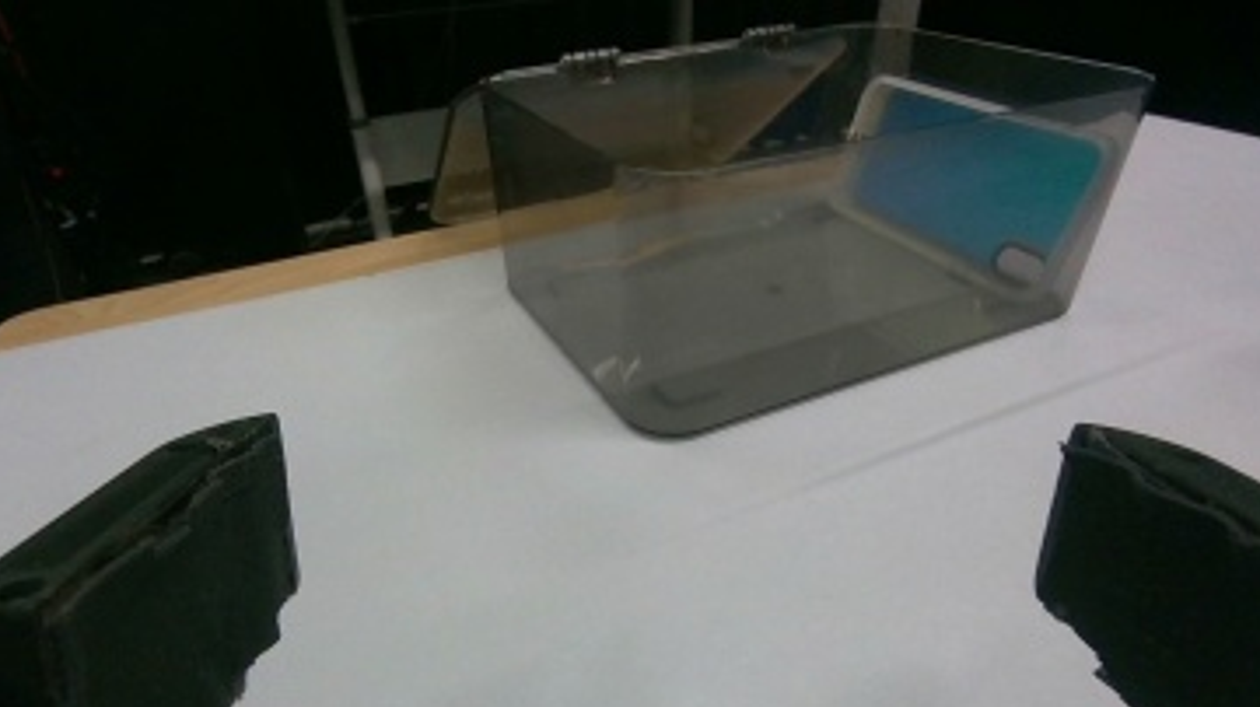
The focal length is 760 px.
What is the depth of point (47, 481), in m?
0.27
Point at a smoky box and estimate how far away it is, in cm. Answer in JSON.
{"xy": [799, 211], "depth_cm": 24.1}
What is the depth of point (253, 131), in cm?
146.5
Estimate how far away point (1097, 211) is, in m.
0.31
